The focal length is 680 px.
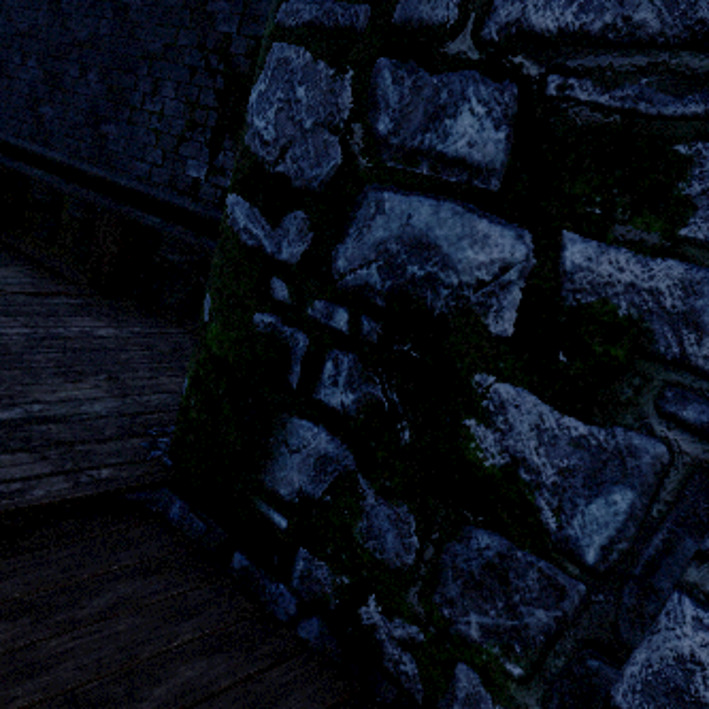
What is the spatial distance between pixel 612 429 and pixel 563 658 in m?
0.95

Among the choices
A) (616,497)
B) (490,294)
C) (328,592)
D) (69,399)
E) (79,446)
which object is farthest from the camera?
(69,399)

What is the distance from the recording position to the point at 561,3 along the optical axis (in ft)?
9.13

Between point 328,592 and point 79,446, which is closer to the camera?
point 328,592

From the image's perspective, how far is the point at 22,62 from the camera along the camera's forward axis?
891 cm

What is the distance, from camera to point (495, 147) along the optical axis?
298cm

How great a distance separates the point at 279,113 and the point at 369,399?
166 centimetres

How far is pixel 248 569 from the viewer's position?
12.8 feet

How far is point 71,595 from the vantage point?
10.9 ft

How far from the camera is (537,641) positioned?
2948 mm

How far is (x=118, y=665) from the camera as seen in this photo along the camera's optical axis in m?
3.01

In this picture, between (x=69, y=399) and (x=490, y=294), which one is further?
(x=69, y=399)

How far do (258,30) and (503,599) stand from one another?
5699mm

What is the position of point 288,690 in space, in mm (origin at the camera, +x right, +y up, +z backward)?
(-331, -1573, -3227)

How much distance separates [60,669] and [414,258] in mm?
2432

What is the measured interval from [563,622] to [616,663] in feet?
0.71

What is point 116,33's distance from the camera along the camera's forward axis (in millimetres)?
7738

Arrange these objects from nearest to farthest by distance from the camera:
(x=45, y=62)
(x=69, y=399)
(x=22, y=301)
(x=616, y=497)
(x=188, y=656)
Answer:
(x=616, y=497), (x=188, y=656), (x=69, y=399), (x=22, y=301), (x=45, y=62)

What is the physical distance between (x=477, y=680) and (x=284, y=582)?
1.18 metres

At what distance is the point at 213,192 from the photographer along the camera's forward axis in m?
7.01

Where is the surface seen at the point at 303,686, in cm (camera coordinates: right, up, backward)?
(-27, -158, -329)

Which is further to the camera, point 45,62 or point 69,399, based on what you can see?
point 45,62

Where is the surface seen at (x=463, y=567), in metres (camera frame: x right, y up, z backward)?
(0.45, -0.93, -3.14)
